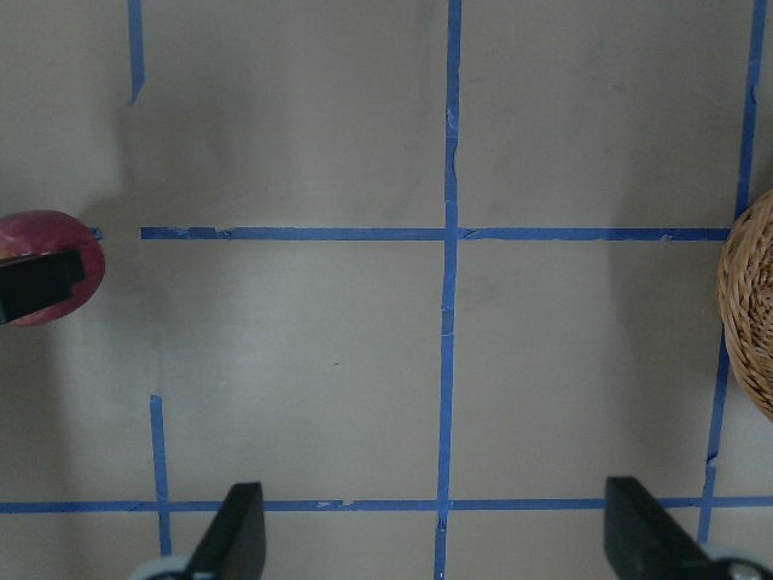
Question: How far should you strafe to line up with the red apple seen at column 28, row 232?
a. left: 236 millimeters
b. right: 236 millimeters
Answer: a

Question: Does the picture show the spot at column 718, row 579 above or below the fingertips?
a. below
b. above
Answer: a

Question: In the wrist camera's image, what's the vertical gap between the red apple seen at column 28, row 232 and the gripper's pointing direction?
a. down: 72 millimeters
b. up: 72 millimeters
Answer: b

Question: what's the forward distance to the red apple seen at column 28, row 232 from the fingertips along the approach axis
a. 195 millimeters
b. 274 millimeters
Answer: a

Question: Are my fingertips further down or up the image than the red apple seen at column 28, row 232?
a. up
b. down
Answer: b

